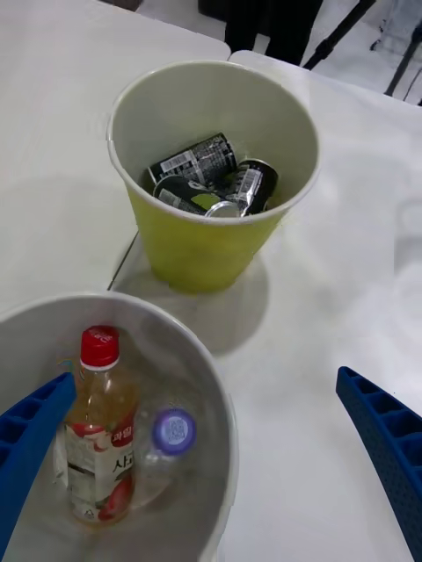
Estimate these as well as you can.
Q1. Between the purple cap at (172, 430) and the can at (221, 208), what's the distance in inches? Just the number.
A1. 7.9

Q2. closer one? the can / the purple cap
A2. purple cap

Q3. Ignore everything else; how wide is the purple cap in inches? Just the number.
A3. 1.2

